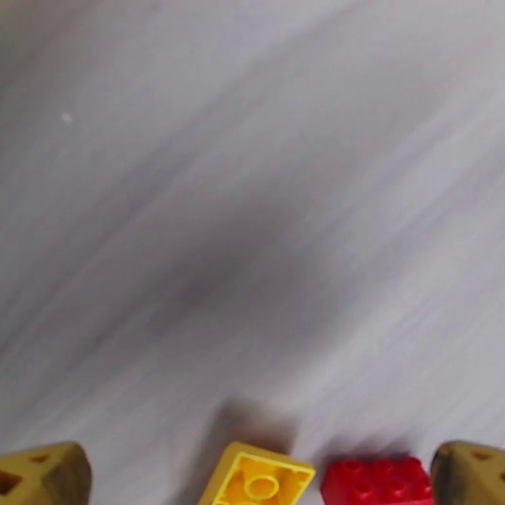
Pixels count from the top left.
Cropping steadily from the left border, which object starts losing pixels first: the red lego @ column 377, row 494 or the yellow lego @ column 251, row 501?
Answer: the yellow lego
If the arm adds an item to the left end of the row formed by the yellow lego @ column 251, row 501 and the red lego @ column 377, row 494, which one does it go next to, the yellow lego @ column 251, row 501 or the red lego @ column 377, row 494?
Answer: the yellow lego
